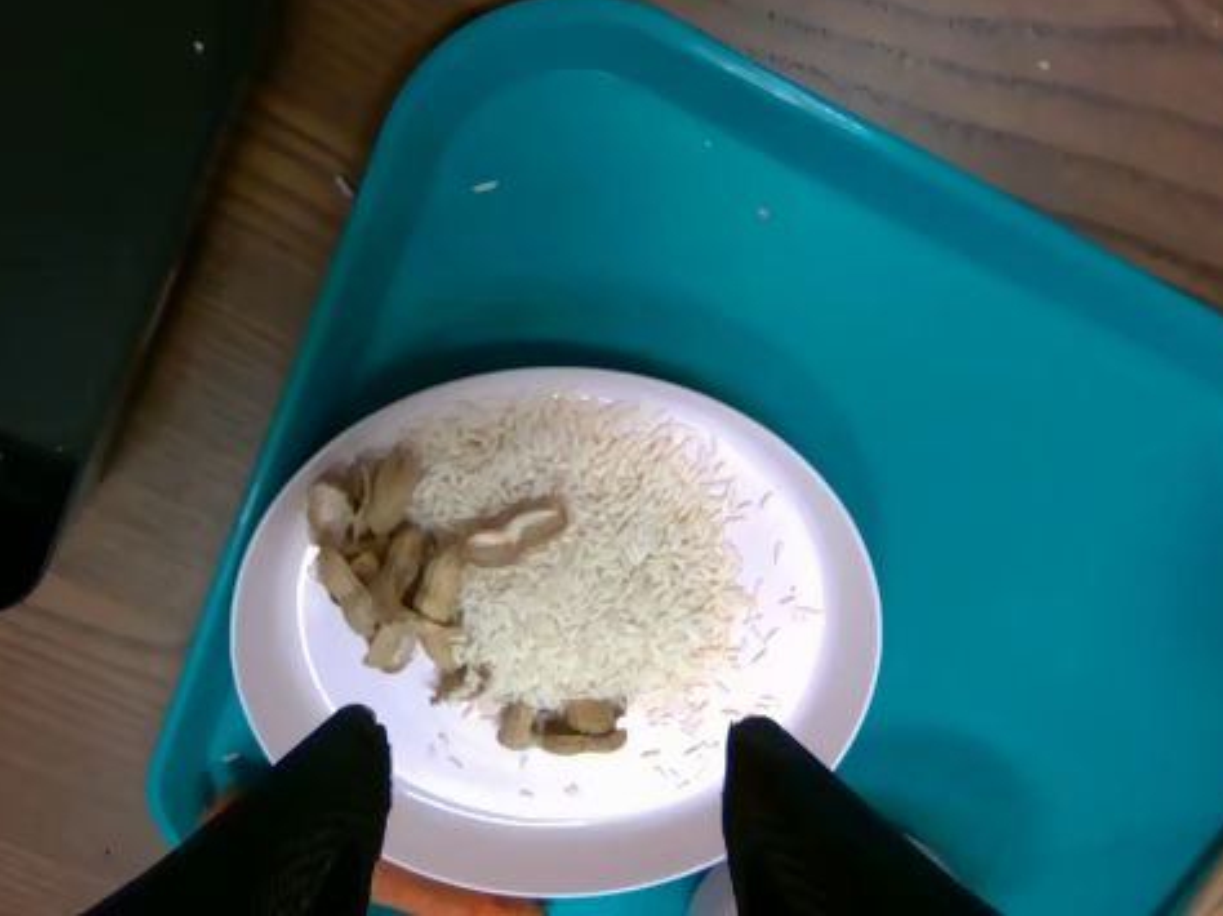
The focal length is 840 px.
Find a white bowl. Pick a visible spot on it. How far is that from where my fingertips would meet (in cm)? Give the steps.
Where the fingertips would meet: pixel (551, 750), depth: about 9.5 cm
White bowl: pixel (532, 824), depth: about 28.5 cm
Forward = object depth - fingertip depth = 28.5 - 9.5 = 19.0 cm
Right of the fingertips: about -0.8 cm
Down from the fingertips: about 9.3 cm
Total distance = sqrt(forward^2 + right^2 + down^2) = sqrt(19.0^2 + (-0.8)^2 + 9.3^2) = 21.2 cm
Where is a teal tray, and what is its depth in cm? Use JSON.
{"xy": [1105, 473], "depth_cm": 23.9}
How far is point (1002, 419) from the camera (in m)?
0.232
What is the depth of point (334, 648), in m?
0.254
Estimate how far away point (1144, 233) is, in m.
0.215
